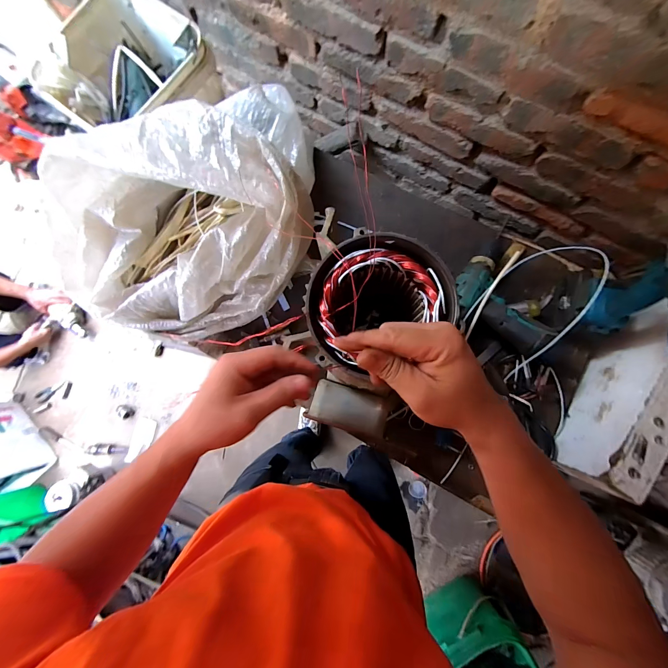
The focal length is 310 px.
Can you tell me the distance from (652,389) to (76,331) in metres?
2.003

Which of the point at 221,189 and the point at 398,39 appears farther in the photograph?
the point at 398,39

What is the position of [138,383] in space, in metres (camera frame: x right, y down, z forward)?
(-0.961, 0.242, 1.502)

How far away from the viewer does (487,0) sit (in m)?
0.436

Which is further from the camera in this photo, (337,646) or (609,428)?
(609,428)

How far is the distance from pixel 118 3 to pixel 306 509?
85.0cm

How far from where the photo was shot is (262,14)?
0.644 m

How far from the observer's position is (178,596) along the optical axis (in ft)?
0.788

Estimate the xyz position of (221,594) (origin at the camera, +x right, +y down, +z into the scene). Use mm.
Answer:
(-91, 211, 248)

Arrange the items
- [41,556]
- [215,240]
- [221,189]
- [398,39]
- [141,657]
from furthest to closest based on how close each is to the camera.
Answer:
[398,39] > [215,240] > [221,189] > [41,556] > [141,657]

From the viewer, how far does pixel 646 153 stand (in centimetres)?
51.8

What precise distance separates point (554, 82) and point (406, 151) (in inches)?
13.48

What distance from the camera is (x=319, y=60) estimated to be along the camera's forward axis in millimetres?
670

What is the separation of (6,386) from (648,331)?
2412 millimetres

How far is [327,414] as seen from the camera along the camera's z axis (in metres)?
0.402

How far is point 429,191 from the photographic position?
0.850 m

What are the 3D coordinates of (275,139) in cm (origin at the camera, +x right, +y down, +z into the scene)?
(-8.9, -29.5, 46.2)

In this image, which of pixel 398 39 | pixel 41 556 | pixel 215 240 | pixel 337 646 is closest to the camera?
pixel 337 646

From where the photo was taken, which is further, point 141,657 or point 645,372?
point 645,372

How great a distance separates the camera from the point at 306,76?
2.397 feet

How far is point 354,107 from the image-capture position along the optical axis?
0.738 m

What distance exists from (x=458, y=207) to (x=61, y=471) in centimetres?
204.8

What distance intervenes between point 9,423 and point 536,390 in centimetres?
219.6
